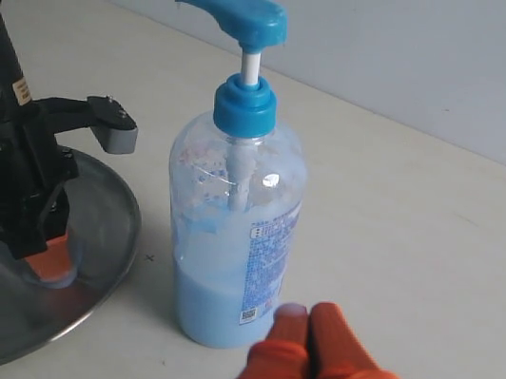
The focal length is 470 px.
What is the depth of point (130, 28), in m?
0.713
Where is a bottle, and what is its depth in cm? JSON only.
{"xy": [238, 168], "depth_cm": 26.3}
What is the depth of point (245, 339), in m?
0.372
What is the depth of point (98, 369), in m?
0.350
